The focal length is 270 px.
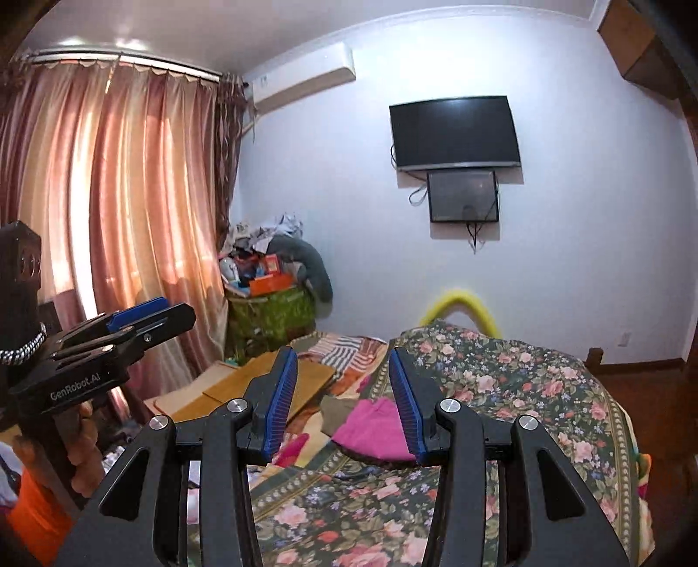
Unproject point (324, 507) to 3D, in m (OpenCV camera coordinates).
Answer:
(-0.031, 0.398, 0.372)

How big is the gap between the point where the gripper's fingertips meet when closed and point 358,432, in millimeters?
506

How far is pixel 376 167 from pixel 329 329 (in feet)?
3.94

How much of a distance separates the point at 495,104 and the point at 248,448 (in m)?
1.73

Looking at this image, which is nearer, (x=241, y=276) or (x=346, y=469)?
(x=346, y=469)

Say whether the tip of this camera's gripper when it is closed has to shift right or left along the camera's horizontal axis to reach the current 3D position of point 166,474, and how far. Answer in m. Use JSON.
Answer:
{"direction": "left", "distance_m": 0.048}

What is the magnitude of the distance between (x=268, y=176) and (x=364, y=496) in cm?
211.3

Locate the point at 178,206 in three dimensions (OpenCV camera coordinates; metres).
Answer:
(-1.096, -0.556, 1.522)

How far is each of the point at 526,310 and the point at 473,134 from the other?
1.07m

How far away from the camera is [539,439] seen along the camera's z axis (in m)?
0.06

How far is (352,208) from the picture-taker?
170.9 cm

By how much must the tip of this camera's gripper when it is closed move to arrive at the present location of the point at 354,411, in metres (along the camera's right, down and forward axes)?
(0.031, 0.272, 0.507)

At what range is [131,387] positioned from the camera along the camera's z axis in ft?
3.59

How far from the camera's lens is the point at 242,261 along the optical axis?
74.35 inches

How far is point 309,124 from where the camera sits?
1.69 metres

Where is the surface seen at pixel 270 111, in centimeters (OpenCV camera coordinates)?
(-57.9, -146.1, 181.3)

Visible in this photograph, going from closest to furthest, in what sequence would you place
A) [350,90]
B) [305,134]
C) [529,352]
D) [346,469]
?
[346,469] < [529,352] < [350,90] < [305,134]

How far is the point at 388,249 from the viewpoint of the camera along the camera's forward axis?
5.469 ft

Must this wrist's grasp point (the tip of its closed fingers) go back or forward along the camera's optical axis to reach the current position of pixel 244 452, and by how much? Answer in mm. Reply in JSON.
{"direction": "back", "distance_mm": 65}

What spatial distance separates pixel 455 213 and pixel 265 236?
1.26 metres

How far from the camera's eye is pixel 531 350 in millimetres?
692

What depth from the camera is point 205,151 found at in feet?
5.56

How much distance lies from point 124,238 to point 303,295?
4.107 ft

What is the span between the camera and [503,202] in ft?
4.17

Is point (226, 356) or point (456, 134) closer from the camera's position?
point (456, 134)

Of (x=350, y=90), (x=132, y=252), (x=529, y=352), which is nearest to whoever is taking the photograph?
(x=529, y=352)

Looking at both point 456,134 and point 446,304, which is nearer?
point 456,134
